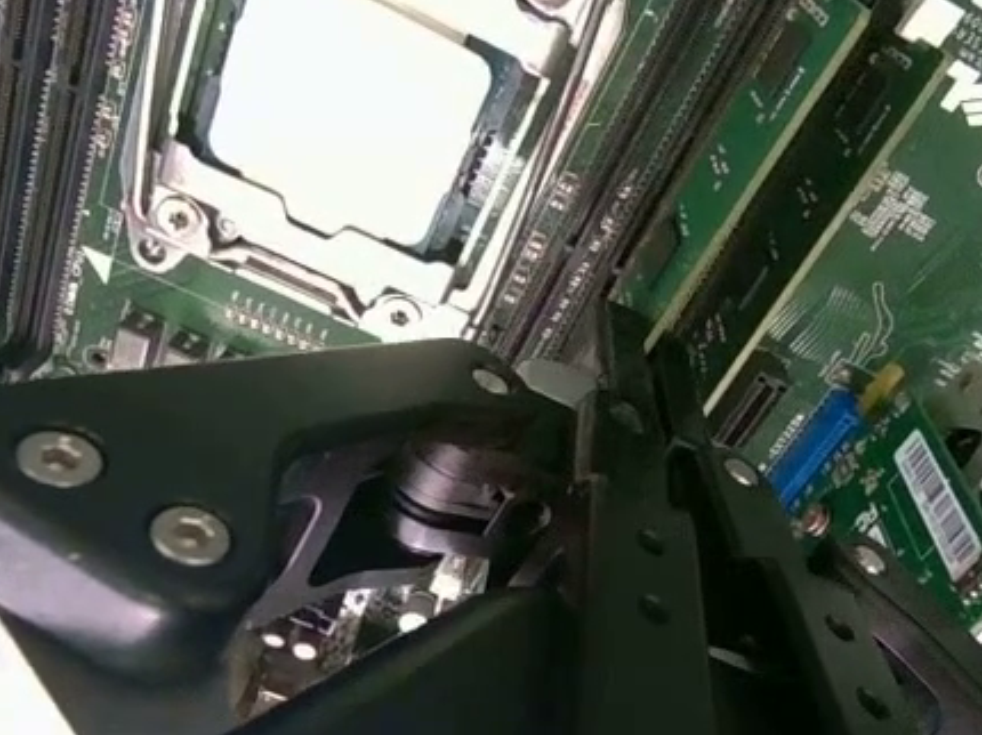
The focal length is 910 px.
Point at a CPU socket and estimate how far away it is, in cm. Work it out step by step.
Pixel: (375, 74)
Edges: (142, 74), (576, 119)
Span in the image = √((576 - 142)² + (119 - 74)²) = 436 px
True span ≈ 7.8 cm
Depth = focal length × true span / span in the image = 910 × 7.8 / 436 = 16.3 cm
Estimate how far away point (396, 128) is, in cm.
16.2
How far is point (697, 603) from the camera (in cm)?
9.0
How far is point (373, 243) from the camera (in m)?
0.174
